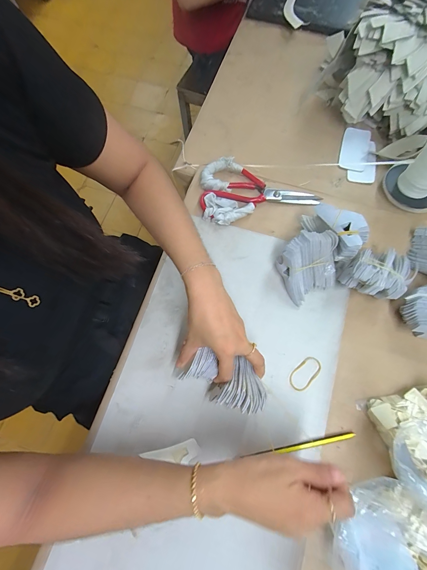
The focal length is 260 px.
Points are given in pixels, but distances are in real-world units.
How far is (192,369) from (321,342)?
0.20m

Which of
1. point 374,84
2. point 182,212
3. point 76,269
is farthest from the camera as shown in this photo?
point 374,84

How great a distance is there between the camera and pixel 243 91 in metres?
0.59

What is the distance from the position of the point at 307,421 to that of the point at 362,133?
564 mm

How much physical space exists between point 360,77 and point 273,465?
0.63 m

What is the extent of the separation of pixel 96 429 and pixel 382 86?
0.73 meters

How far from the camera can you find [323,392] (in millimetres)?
379

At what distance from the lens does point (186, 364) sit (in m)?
0.35

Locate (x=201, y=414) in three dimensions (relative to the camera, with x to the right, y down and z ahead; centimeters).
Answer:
(-1.7, 18.6, 37.6)

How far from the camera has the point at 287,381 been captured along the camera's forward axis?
0.39 meters

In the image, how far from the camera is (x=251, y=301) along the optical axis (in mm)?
420

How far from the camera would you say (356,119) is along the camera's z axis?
0.51 metres

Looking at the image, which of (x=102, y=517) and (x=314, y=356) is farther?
(x=314, y=356)

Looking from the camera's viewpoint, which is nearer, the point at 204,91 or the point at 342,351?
the point at 342,351

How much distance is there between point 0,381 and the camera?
195 millimetres

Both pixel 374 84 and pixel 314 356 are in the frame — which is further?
pixel 374 84

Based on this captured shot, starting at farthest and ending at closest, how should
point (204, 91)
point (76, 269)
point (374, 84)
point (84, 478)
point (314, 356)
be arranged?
point (204, 91) > point (374, 84) > point (314, 356) > point (84, 478) > point (76, 269)

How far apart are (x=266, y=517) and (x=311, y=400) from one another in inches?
6.59

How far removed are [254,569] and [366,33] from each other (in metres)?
0.81

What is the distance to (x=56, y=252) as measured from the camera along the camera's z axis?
223 millimetres

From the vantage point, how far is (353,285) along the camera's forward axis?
0.40 m

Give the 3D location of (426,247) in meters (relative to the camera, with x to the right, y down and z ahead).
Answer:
(0.340, -0.060, 0.418)

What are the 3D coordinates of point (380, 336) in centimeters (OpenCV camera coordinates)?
(25.7, 8.0, 40.3)
